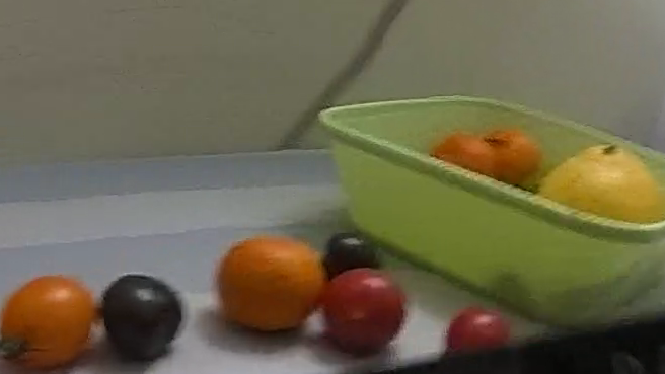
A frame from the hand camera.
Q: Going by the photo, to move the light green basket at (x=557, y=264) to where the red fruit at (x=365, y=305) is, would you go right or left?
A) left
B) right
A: A
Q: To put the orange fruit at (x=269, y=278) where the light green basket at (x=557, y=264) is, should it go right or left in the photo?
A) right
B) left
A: A
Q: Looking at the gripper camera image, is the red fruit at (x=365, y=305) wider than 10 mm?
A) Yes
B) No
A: A
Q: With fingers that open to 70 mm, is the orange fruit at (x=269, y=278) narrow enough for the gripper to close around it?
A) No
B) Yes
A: B
